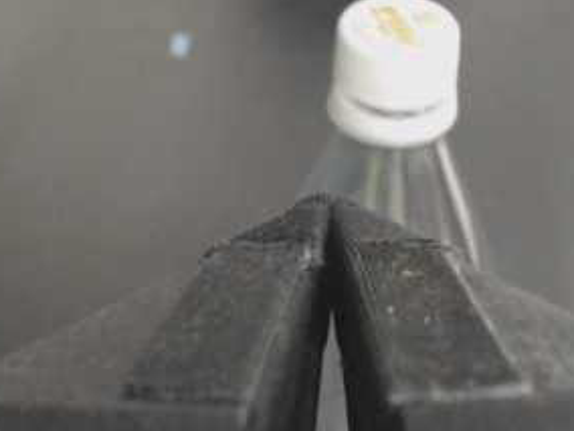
Question: What's the depth to the cap at [395, 67] (meters)? Format: JSON
Answer: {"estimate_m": 0.275}

Question: Estimate the distance between the camera and the point at [59, 164]. Answer in meters. Format: JSON
Answer: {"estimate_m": 0.486}

Question: distance camera the point at [27, 124]
Answer in meters. Format: JSON
Answer: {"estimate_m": 0.507}

Question: What is the distance between the camera and the point at [201, 83] (meters)? Format: JSON
Answer: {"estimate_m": 0.531}

Question: At what distance from the camera does the point at [106, 90] appear (meters)? Format: JSON
Answer: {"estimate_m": 0.528}

Question: Quick one: depth of the point at [47, 209] (meters)? Format: JSON
Answer: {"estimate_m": 0.464}

